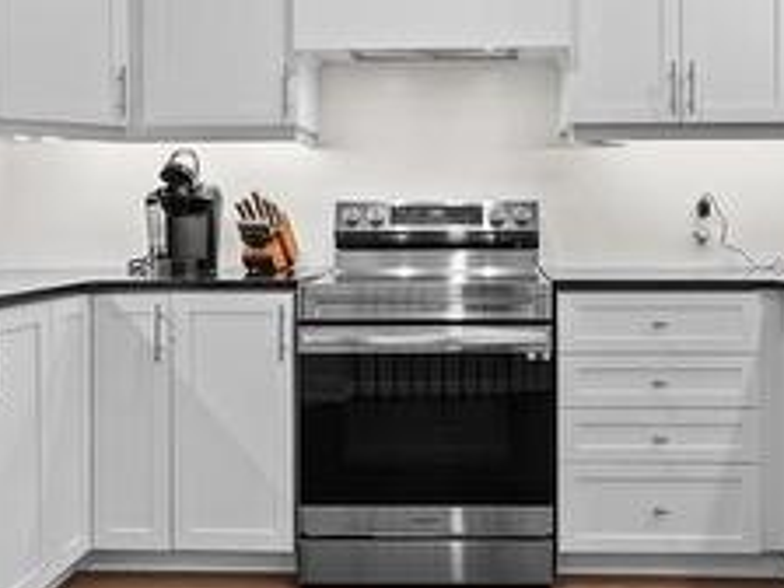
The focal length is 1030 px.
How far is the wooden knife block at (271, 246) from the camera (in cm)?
343.9
